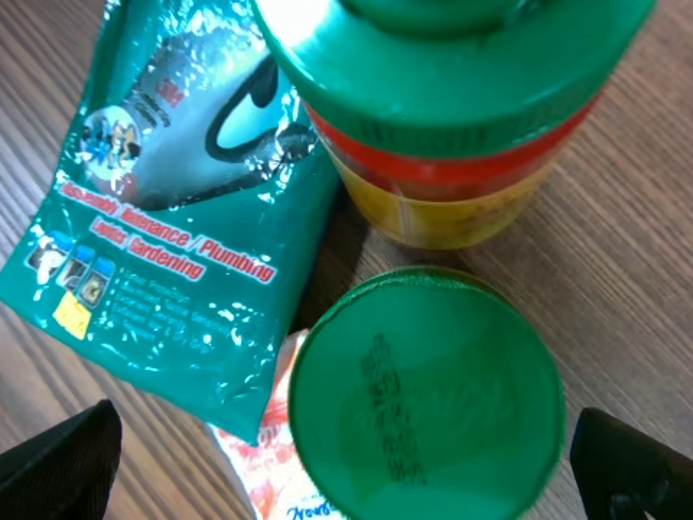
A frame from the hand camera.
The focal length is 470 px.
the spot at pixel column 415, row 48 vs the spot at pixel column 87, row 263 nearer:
the spot at pixel column 415, row 48
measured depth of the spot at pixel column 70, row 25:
221 mm
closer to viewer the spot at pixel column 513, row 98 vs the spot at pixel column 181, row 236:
the spot at pixel column 513, row 98
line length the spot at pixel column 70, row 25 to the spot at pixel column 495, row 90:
237 mm
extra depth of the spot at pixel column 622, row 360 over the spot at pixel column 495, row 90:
118 mm
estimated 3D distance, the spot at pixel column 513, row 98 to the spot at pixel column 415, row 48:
15 mm
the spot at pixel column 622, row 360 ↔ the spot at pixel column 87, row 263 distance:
218 mm
